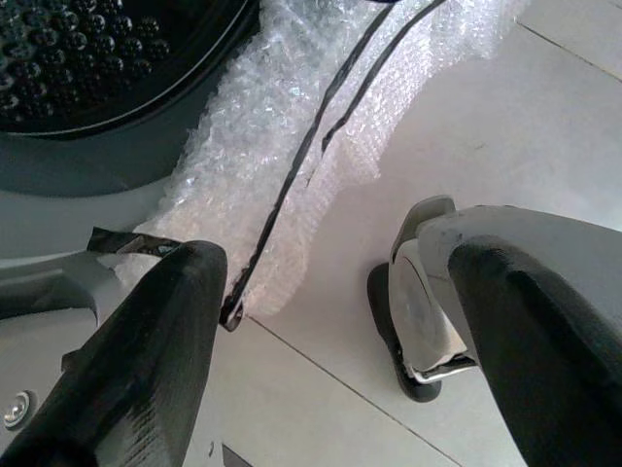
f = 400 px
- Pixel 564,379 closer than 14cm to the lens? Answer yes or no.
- yes
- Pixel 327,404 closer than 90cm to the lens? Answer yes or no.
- yes
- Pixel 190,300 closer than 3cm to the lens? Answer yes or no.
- no
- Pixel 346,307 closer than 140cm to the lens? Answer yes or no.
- yes
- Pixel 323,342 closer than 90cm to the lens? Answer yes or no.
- yes
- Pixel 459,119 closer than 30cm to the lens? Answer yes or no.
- no
